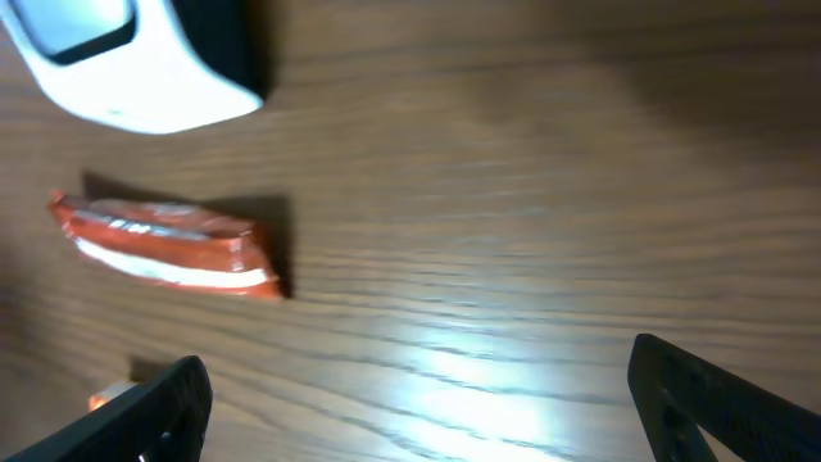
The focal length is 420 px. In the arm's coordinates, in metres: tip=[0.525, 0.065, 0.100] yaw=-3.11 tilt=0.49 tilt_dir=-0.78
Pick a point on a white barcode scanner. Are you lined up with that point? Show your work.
White barcode scanner: pixel (141, 63)
Spot straight below the gripper: (486, 288)
Error right in the picture ≈ -0.125 m
Error up in the picture ≈ 0.094 m
Picture right, in the arm's axes = (cos(yaw), sin(yaw)) = (cos(-3.11), sin(-3.11)) = (-1.000, -0.032)
Picture up, in the arm's axes = (-sin(yaw), cos(yaw)) = (0.032, -1.000)
Move = error right · picture right + error up · picture up = -0.125 · (-1.000, -0.032) + 0.094 · (0.032, -1.000) = (0.128, -0.090) m
New position = tip + move = (0.525, 0.065) + (0.128, -0.090) = (0.653, -0.025) m
Length of the move = √(0.128² + (-0.090)²) = 0.156 m
Lined up (within 0.02 m)? 0.156 ≥ 0.02, so no
